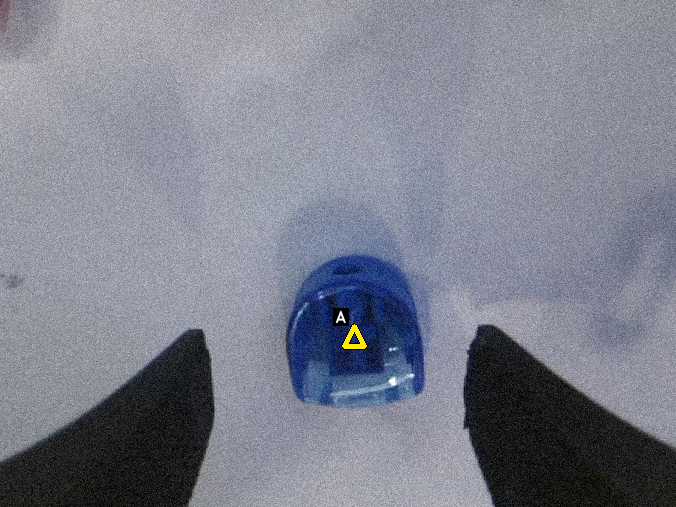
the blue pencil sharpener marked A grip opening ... 34 mm
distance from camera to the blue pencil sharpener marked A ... 136 mm
